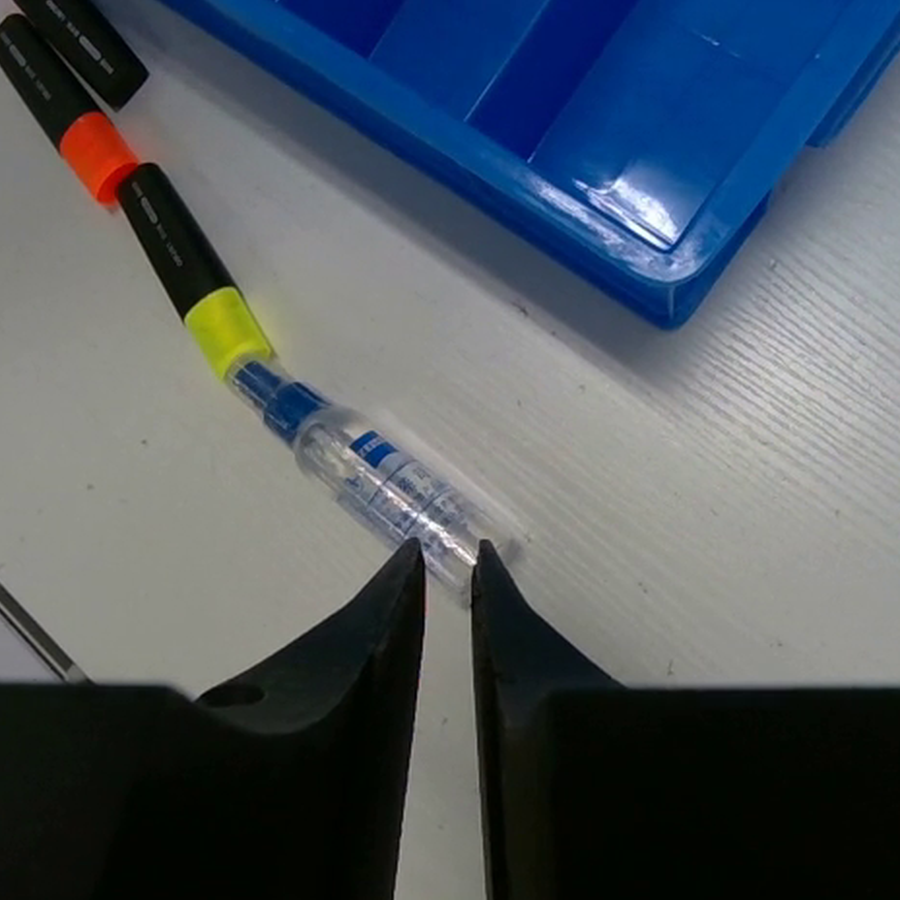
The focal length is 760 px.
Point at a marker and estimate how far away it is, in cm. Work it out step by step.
Pixel: (59, 101)
Endpoints: (41, 125), (87, 90)
Span in pixels = √((87 − 41)² + (125 − 90)²) = 58 px
Real span ≈ 2.7 cm
Depth = focal length × real span / span in pixels = 760 × 2.7 / 58 = 35.4 cm
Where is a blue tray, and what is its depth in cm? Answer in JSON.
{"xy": [627, 130], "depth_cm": 27.9}
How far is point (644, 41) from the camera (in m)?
0.278
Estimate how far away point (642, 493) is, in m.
0.280
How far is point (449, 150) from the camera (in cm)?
21.4
